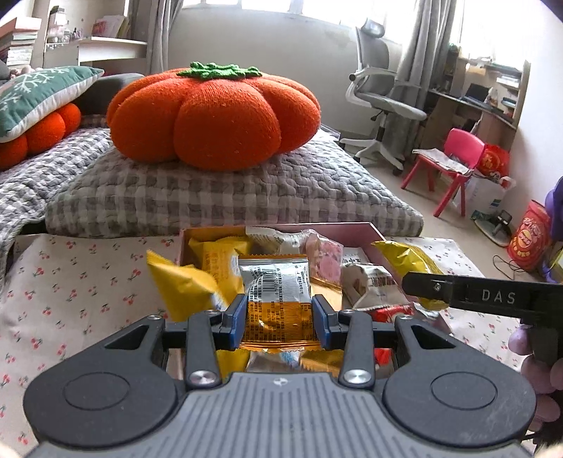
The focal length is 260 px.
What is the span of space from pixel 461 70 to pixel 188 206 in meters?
2.647

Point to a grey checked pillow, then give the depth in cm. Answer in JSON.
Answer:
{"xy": [229, 197], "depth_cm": 34.8}

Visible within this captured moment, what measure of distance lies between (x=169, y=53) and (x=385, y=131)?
1.821m

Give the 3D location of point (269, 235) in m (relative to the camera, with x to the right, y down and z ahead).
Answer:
(-0.011, -0.005, 0.288)

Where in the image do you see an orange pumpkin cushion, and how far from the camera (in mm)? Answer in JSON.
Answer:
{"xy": [215, 116], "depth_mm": 285}

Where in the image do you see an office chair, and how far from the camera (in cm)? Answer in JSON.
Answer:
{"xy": [384, 99], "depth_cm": 142.5}

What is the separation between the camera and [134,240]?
31.3 cm

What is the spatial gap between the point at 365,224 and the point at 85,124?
0.761 meters

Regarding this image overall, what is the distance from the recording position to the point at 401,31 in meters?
1.535

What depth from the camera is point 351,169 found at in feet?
1.443

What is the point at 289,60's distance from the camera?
1.724 meters

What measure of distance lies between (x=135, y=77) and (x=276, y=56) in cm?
151.2

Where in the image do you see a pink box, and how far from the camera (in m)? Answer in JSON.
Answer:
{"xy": [373, 231], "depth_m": 0.343}

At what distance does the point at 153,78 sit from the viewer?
13.20 inches

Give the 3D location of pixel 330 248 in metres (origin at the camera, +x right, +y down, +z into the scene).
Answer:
(0.056, 0.010, 0.280)

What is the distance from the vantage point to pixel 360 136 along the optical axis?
2.178 meters

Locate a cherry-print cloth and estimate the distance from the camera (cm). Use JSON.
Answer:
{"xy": [77, 282], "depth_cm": 24.6}

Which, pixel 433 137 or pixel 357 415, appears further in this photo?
pixel 433 137

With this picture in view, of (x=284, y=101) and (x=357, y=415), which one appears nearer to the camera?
(x=357, y=415)

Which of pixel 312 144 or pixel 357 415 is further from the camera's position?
pixel 312 144

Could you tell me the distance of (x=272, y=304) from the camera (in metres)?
0.148

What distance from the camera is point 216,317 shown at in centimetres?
10.5
